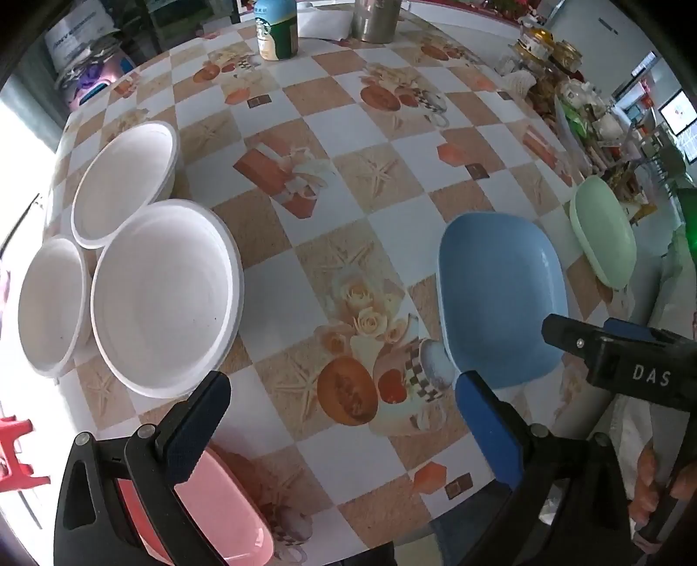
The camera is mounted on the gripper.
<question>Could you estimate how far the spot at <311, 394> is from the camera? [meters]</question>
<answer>0.210 meters</answer>
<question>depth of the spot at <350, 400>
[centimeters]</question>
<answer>21.3 centimeters</answer>
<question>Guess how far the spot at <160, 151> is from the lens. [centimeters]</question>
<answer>21.6 centimeters</answer>
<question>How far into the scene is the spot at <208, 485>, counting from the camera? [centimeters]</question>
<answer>17.5 centimeters</answer>
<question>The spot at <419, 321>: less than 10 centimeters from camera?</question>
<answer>no</answer>
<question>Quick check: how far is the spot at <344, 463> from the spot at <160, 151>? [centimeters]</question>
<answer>36.9 centimeters</answer>
